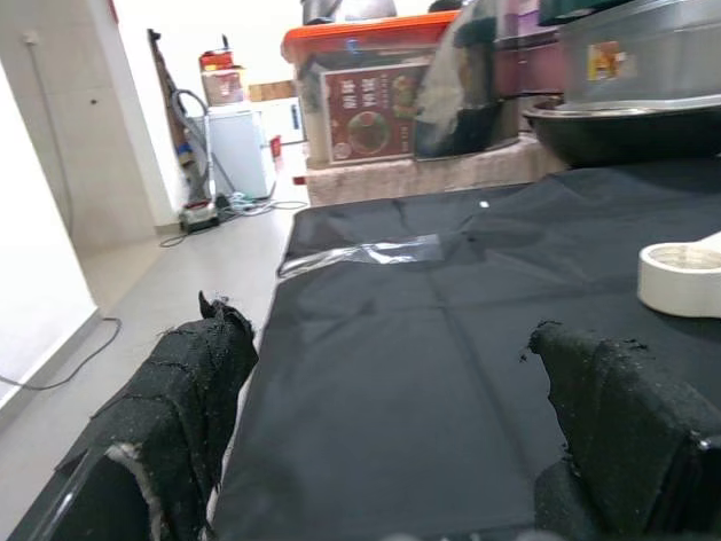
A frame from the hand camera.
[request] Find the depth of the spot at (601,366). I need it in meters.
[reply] 0.078
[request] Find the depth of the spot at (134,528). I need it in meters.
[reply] 0.062
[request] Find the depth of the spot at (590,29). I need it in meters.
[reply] 0.709
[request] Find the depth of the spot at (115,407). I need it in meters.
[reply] 0.067
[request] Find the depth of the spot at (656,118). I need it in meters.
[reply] 0.620
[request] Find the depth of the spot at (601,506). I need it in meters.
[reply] 0.078
